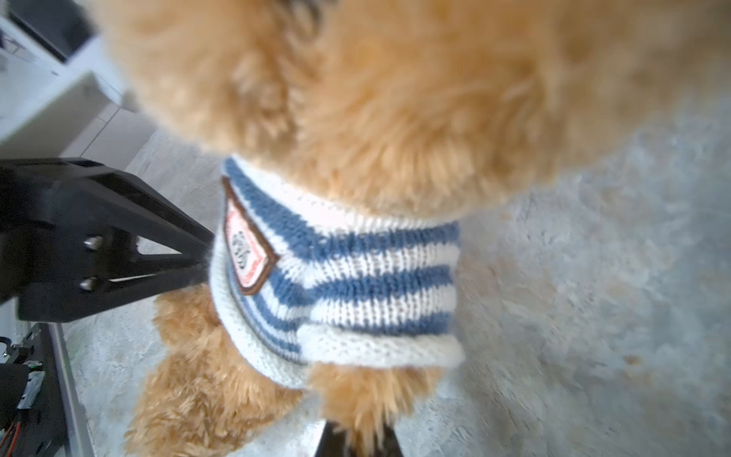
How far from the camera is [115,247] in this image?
0.15 m

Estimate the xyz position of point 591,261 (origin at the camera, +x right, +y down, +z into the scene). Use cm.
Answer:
(12.4, 0.7, 13.3)

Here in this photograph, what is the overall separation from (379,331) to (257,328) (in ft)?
0.17

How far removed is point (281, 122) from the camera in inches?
1.93

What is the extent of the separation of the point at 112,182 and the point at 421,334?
19.2 centimetres

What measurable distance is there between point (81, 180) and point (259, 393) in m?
0.13

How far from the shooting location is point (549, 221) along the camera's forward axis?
14.8 cm

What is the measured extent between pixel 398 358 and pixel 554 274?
122 millimetres

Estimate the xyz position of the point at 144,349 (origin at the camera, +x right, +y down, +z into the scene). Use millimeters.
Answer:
(-205, 95, 254)

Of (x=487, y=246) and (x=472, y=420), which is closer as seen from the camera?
(x=472, y=420)

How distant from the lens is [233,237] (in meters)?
0.09

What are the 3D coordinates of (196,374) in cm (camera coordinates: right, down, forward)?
(-8.7, 6.7, 14.4)

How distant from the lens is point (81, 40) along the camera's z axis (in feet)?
0.39

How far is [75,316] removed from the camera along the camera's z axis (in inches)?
5.18

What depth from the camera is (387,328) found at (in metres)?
0.07

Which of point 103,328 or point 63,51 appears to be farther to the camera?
point 103,328

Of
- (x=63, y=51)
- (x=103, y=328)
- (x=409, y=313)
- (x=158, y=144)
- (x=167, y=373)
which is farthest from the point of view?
(x=158, y=144)

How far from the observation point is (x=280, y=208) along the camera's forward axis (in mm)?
70

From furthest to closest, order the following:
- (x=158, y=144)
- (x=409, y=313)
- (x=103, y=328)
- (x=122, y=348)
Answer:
(x=158, y=144)
(x=103, y=328)
(x=122, y=348)
(x=409, y=313)

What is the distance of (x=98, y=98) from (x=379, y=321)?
17.5 centimetres

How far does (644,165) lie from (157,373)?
29.3 cm

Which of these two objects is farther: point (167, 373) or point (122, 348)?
point (122, 348)

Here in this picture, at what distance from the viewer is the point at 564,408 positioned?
0.12m
